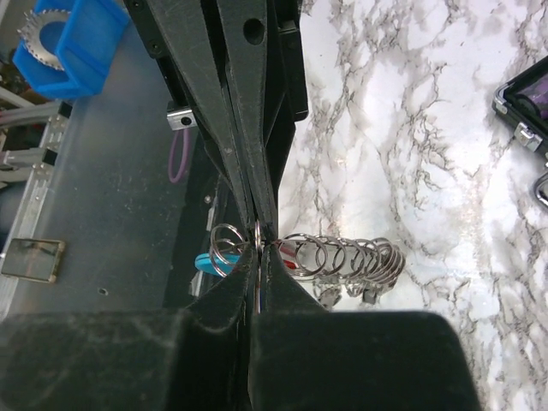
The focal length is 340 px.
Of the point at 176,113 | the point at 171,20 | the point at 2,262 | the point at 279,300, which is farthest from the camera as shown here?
the point at 2,262

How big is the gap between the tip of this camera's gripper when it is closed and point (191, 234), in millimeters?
392

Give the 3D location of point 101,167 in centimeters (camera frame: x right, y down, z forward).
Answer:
(-34.5, -7.9, 65.9)

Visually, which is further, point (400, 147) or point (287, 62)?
point (400, 147)

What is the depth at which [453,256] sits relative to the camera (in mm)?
366

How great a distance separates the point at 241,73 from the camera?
13.0cm

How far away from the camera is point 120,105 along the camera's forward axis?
2.255ft

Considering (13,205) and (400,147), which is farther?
(13,205)

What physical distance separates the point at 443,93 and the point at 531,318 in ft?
0.893

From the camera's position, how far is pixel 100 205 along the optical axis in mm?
628

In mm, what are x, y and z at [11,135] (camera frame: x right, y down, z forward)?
(-668, -181, 838)

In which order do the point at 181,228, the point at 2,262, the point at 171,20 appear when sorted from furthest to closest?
the point at 2,262 → the point at 181,228 → the point at 171,20

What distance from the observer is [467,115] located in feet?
1.320

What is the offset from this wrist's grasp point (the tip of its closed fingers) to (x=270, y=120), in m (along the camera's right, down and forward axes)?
(0.003, -0.059, 0.002)

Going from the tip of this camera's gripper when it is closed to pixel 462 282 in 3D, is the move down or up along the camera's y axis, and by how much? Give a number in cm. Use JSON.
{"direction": "down", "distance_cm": 6.1}

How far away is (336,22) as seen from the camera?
525 millimetres

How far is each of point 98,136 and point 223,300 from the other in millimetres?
720

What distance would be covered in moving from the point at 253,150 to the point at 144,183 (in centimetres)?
51.3

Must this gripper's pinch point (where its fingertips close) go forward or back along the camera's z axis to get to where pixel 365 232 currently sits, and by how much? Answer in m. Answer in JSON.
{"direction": "forward", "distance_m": 0.264}

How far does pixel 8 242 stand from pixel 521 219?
35.35 inches

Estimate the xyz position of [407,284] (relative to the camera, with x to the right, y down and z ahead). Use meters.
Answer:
(0.147, 0.087, 0.377)

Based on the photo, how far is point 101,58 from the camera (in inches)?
28.17

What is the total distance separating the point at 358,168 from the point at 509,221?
17.8 centimetres

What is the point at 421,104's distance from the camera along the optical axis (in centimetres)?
43.0

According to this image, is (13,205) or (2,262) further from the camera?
(13,205)

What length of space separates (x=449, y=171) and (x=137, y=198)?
0.491m

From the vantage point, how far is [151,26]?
0.145 metres
